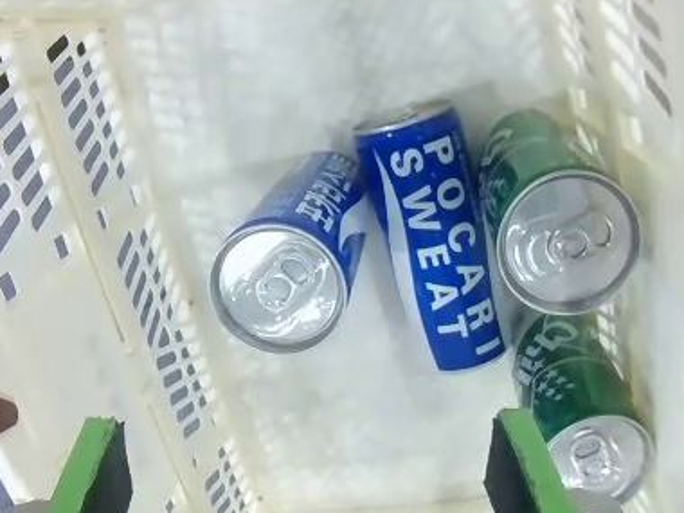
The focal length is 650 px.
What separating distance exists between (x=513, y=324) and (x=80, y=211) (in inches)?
8.94

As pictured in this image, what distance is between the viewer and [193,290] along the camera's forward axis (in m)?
0.384

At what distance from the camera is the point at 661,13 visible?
156 mm

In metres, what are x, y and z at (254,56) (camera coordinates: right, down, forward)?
(-0.045, -0.105, 0.332)

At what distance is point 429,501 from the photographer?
1.385 feet

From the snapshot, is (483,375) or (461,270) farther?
(483,375)

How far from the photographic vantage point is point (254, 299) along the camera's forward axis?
0.788 feet

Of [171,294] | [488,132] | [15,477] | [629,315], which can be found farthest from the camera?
[171,294]

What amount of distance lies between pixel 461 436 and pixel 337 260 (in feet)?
0.695

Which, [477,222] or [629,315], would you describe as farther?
[477,222]

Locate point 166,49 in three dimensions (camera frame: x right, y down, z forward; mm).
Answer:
(-94, -113, 334)

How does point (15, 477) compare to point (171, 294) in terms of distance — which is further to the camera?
point (171, 294)

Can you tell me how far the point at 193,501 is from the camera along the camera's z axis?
0.336m

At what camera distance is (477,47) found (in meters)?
0.316

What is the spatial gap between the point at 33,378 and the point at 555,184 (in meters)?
0.202

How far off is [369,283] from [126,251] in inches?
5.37

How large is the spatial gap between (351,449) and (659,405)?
0.226 m

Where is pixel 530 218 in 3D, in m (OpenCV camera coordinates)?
(0.064, -0.013, 0.215)

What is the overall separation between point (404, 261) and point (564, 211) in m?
0.113

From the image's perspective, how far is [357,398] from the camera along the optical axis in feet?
1.312

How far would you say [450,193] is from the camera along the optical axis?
11.67 inches

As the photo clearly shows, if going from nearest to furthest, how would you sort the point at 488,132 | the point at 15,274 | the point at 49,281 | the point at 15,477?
the point at 15,477
the point at 15,274
the point at 49,281
the point at 488,132

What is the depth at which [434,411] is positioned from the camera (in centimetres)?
39.6
